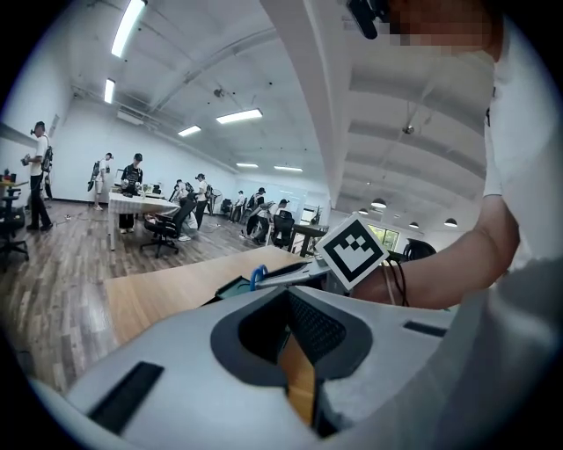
line length the surface at x=354, y=195 to the surface at x=384, y=166 - 1.85 meters.
closer one (the surface at x=384, y=166, the surface at x=354, y=195) - The surface at x=384, y=166.
the surface at x=344, y=214/the surface at x=333, y=272 farther from lens - The surface at x=344, y=214.
closer to camera (the surface at x=345, y=117 vs the surface at x=301, y=253) - The surface at x=301, y=253.
the surface at x=193, y=250 observed depth - 2.20 meters.
distance the surface at x=345, y=117 to the surface at x=301, y=253 - 3.36 meters.
direct distance the surface at x=193, y=250–the surface at x=344, y=214 - 5.39 meters.
